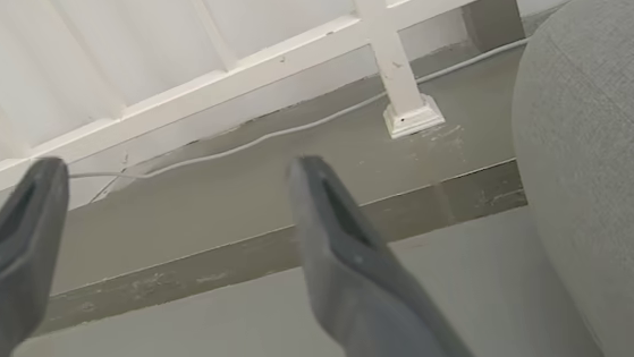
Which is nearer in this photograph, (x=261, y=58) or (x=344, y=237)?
(x=344, y=237)

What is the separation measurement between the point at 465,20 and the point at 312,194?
0.925 metres

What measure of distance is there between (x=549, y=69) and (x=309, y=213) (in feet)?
1.256

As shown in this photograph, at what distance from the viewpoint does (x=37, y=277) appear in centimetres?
7.9

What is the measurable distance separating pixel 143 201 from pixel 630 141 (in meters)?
0.778

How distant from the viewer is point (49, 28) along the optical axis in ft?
3.128

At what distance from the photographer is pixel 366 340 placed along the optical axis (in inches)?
3.21

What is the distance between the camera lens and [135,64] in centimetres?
101.8

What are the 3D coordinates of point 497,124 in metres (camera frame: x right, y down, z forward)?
(0.220, -0.071, 0.789)

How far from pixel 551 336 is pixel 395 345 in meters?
0.597

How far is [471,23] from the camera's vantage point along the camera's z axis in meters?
0.941

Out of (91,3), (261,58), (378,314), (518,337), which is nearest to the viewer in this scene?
(378,314)

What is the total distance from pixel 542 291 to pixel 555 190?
0.851 ft

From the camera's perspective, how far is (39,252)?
0.079 metres

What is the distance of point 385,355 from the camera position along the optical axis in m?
0.077

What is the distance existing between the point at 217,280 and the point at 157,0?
20.01 inches

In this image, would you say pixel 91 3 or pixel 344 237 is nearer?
pixel 344 237

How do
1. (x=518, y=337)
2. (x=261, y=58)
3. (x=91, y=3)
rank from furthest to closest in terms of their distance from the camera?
(x=91, y=3) → (x=261, y=58) → (x=518, y=337)

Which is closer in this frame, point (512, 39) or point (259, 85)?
point (259, 85)

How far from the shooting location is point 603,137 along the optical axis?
1.220 feet

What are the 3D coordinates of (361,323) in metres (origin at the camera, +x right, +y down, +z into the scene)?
(0.005, 0.020, 0.083)

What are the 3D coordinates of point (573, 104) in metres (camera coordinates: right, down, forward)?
(0.157, -0.048, 0.404)

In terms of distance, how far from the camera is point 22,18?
3.089ft
